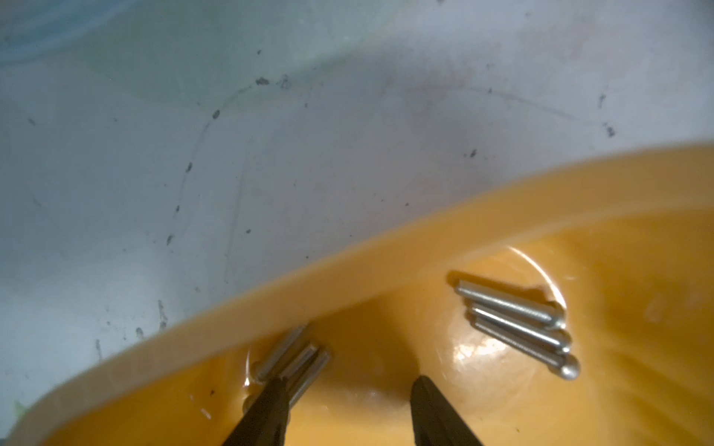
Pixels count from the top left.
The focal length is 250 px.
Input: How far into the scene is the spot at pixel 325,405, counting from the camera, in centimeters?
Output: 10.9cm.
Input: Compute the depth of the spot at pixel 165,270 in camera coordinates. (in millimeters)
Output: 109mm.
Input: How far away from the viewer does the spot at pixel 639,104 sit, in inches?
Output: 2.9in.
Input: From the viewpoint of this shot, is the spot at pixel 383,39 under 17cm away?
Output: Yes.
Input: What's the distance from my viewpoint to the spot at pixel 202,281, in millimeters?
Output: 107mm.
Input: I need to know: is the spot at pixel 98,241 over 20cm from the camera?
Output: No.
